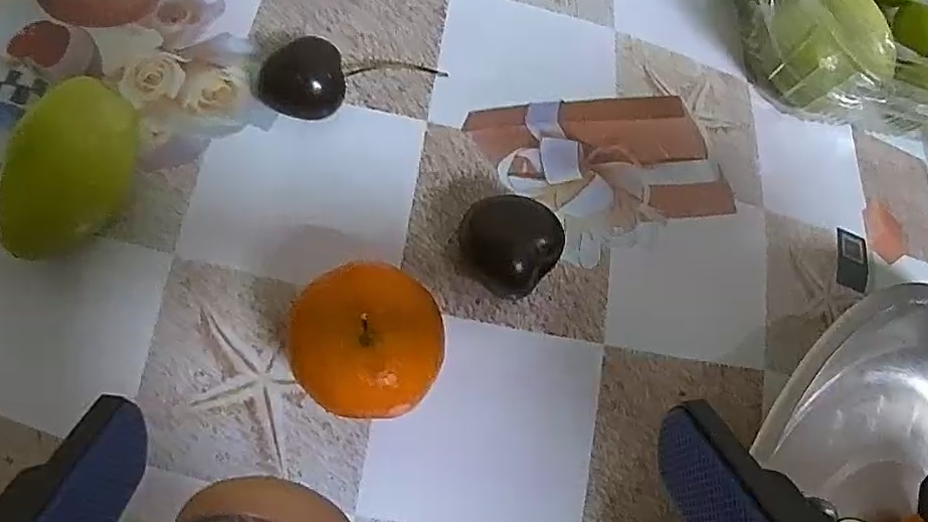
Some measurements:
> Width of the small orange at (366, 344) please. [cm] No need to be exact. Format: JSON
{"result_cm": 4}
> Let me know the depth of the small orange at (366, 344). [cm] No need to be exact. Format: JSON
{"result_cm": 14}
> please estimate depth for the steel bowl
[cm] No need to be exact. Format: JSON
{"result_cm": 19}
